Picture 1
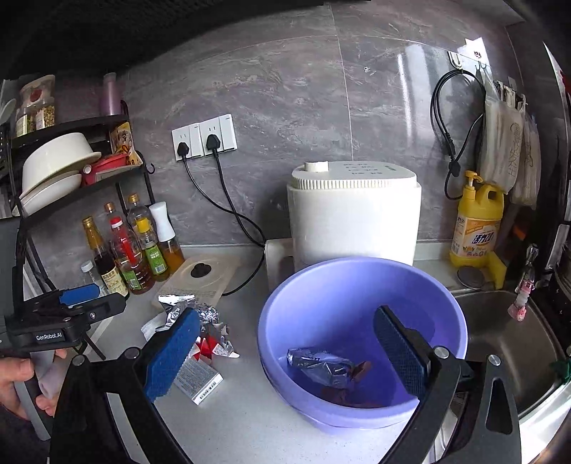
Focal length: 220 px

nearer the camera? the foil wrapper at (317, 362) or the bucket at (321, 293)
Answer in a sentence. That would be the foil wrapper.
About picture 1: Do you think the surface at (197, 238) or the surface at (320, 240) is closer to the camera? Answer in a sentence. The surface at (320, 240) is closer.
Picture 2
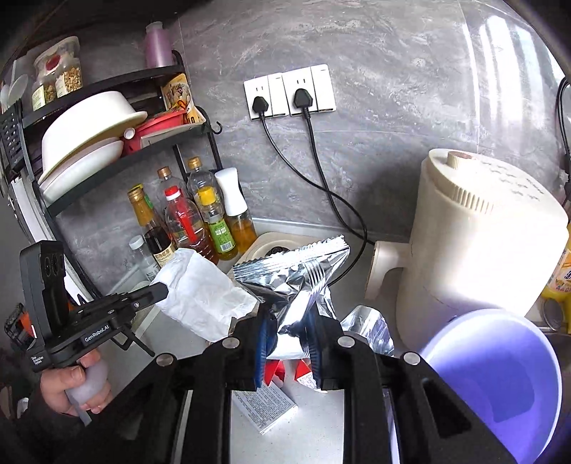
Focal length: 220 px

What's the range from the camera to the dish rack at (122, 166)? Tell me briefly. About 27.7 centimeters from the camera.
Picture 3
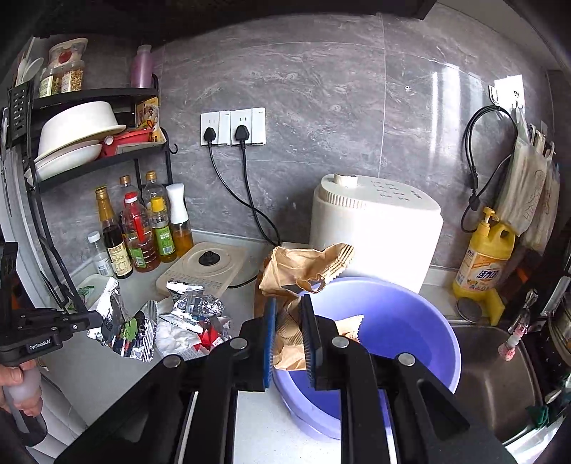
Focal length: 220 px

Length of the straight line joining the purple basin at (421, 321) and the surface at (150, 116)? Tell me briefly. Around 74.9 centimeters.
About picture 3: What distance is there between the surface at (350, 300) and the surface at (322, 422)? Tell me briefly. Around 17.0 centimeters.
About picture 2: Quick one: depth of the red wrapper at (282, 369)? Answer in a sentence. That's 28.5 centimeters.
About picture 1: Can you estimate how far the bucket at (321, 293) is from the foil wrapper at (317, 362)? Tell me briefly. Close to 8.5 centimeters.
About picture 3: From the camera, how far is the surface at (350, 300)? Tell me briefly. Depth: 26.6 centimeters.
